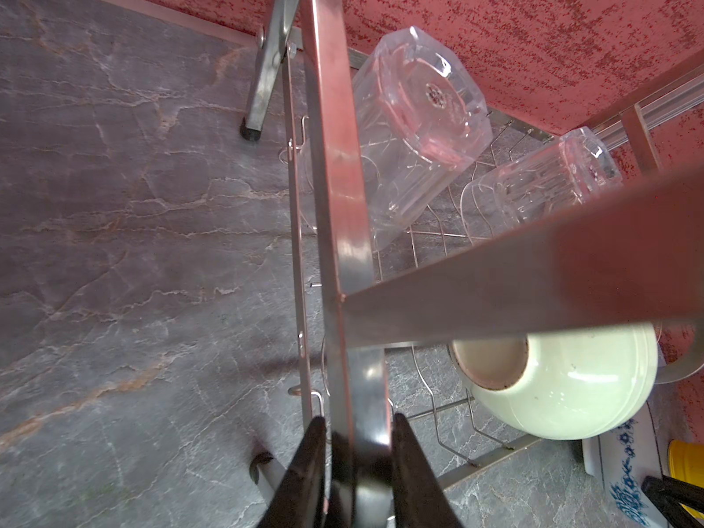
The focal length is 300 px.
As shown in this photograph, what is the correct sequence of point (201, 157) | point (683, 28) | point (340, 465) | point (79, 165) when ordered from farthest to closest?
point (683, 28) → point (201, 157) → point (79, 165) → point (340, 465)

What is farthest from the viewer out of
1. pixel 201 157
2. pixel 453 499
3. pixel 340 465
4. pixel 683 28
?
pixel 683 28

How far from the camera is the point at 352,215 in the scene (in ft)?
0.277

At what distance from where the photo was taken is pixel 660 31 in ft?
1.212

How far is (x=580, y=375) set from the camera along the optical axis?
0.143 m

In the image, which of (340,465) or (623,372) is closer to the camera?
(340,465)

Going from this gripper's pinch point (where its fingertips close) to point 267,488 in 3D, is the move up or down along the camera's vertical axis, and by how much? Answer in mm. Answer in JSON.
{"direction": "down", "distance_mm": 69}

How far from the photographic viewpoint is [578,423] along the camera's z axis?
0.501ft

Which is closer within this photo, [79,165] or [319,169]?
[319,169]

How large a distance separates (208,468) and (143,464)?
34 millimetres

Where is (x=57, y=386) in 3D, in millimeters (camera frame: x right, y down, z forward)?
(-153, 60, 158)

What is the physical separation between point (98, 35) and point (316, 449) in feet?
0.951

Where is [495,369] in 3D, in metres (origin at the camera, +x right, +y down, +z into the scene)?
(0.080, 0.055, 0.163)

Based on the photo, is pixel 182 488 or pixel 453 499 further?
pixel 453 499

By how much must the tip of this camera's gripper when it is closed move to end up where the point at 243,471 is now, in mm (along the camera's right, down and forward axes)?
(-68, 70, 92)

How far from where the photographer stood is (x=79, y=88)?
19.8 centimetres

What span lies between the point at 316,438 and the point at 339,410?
15 millimetres

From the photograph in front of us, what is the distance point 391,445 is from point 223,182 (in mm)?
208

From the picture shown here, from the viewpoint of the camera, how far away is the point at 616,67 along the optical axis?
41.7 centimetres

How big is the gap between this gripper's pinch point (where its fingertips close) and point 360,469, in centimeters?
2.4

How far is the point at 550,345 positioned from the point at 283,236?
0.614 feet

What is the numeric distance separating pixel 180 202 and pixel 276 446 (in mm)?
168

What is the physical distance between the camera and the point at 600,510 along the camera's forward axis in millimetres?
331

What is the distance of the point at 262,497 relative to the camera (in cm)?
18.6

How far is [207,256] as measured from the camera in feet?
0.682

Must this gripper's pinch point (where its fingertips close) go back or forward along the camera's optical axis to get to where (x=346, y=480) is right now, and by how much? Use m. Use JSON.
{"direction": "back", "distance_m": 0.023}

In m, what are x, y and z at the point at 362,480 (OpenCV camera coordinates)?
(0.003, 0.048, 0.071)
